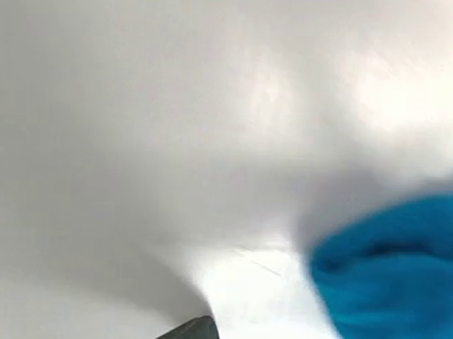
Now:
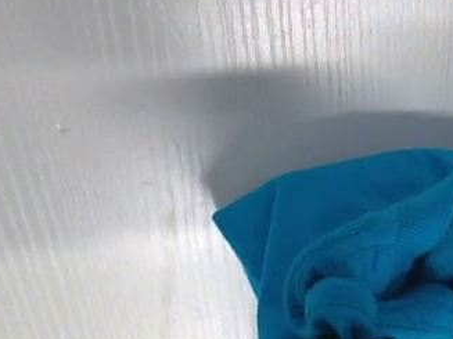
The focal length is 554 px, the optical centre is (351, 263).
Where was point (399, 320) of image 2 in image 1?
moved
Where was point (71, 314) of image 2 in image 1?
out of view
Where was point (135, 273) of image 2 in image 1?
out of view
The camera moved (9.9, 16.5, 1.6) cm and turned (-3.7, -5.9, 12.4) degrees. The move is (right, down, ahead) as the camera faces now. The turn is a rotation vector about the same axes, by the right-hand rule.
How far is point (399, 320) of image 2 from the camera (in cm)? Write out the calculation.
Match in image 1: it moved, so can't triangulate
Depth ≈ 14.0 cm
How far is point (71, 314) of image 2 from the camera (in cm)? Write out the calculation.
Match in image 1: out of view, so can't triangulate
Depth ≈ 24.9 cm
